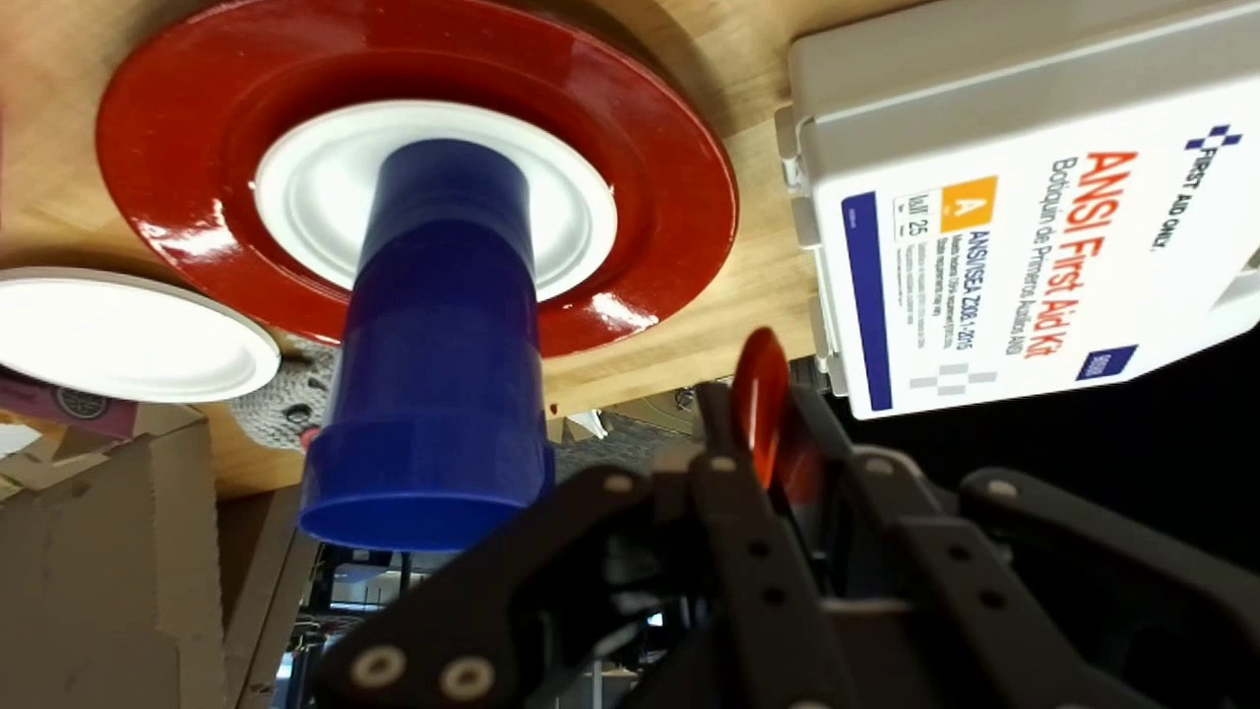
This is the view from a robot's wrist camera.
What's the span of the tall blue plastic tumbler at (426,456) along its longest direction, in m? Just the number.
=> 0.162
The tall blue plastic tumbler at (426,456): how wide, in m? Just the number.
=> 0.069
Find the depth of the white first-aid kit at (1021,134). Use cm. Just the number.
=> 20.8
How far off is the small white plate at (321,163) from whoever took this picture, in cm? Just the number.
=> 28.3
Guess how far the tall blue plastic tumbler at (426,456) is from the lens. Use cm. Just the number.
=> 21.8
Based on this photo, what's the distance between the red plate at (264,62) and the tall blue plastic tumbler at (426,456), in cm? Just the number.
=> 13.7
